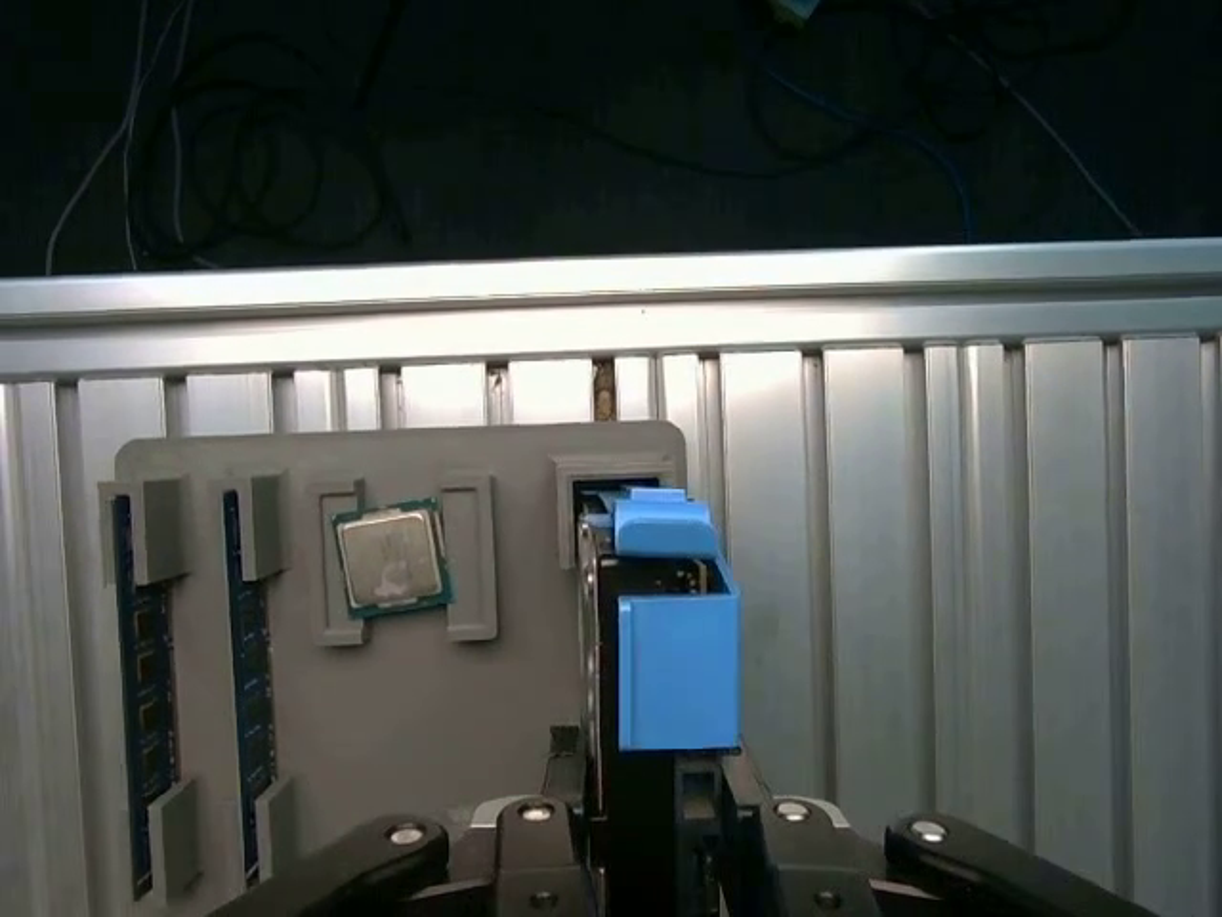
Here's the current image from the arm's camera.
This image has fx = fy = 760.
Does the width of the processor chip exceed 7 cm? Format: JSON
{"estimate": false}

